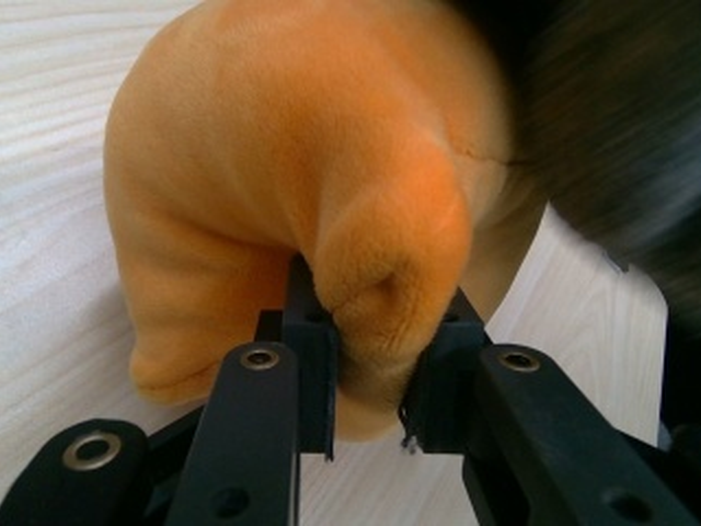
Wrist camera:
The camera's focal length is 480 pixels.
Does the spot at pixel (x=1, y=180) appear deeper in the image than the orange plush near (x=296, y=141)? (Y/N)
Y.
How far from the spot at pixel (x=288, y=253) is the orange plush near (x=296, y=141)?
I get 3.1 cm.
Tell me the distance between the camera and the spot at pixel (x=406, y=69).
About 7.2 cm.
If I'm looking through this camera, how far away is the spot at pixel (x=84, y=193)?
Close to 16.9 cm.
Please tell me the depth of the spot at pixel (x=404, y=55) as seen from the camera.
That's 7.2 cm.
Guess how far the spot at pixel (x=3, y=88) is from the lens.
It's roughly 17.5 cm from the lens.
I'm wondering how far the spot at pixel (x=1, y=180) is from the spot at pixel (x=406, y=69).
My estimate is 15.3 cm.
